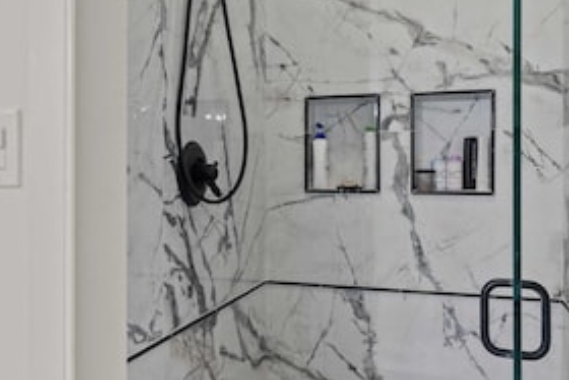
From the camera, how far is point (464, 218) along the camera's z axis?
2.12 meters

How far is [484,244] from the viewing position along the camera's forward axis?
210cm

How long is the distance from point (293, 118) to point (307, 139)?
9cm

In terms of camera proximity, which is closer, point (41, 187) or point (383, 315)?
point (41, 187)

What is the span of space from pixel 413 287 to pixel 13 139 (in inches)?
61.2

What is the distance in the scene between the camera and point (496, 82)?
2.07m

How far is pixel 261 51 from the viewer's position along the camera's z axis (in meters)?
2.19

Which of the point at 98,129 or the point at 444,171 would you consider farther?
the point at 444,171

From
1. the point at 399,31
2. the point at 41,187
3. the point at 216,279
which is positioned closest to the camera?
the point at 41,187

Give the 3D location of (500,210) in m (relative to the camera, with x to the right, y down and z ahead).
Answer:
(0.69, 0.06, 2.08)

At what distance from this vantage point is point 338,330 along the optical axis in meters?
2.21

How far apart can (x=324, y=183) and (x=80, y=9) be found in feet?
4.56

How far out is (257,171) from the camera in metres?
2.15

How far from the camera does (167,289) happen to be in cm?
150

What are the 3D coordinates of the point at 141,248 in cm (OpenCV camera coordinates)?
(-31, 13, 136)

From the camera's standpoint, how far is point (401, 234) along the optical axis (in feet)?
7.13

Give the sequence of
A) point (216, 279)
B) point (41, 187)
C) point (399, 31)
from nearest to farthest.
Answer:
1. point (41, 187)
2. point (216, 279)
3. point (399, 31)

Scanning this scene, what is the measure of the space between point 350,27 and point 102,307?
1528 millimetres

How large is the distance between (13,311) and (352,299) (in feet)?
4.75

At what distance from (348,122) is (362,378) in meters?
0.88

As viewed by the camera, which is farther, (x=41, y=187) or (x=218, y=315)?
(x=218, y=315)

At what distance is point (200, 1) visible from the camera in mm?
1699

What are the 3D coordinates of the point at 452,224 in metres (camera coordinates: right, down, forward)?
(0.55, 0.11, 2.13)
